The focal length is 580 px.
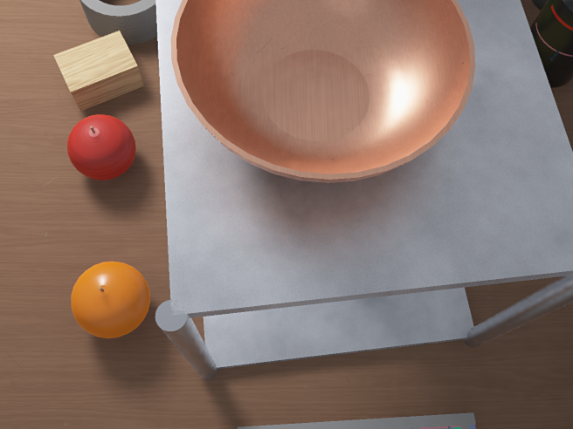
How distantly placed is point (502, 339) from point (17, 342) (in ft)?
1.508

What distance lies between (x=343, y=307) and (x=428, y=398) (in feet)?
0.370

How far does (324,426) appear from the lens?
1.704ft

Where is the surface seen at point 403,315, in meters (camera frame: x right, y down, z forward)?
(0.112, 0.096, 0.558)

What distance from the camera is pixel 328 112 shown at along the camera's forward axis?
366 millimetres

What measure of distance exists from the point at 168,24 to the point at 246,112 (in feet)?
0.295

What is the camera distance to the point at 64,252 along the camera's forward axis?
57.9 cm

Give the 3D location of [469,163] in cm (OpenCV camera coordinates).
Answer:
(11.3, -3.2, 36.1)

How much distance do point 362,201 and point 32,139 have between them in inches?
16.76

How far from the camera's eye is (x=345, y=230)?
341mm

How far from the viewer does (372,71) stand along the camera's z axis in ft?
1.236

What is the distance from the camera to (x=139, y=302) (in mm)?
515

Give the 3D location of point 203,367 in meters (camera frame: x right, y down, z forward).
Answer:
(-0.066, 0.121, 0.461)

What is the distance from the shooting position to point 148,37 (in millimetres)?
673

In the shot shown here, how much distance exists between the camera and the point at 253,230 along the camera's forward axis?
338 millimetres

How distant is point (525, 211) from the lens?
350 millimetres

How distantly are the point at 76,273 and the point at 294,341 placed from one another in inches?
8.78
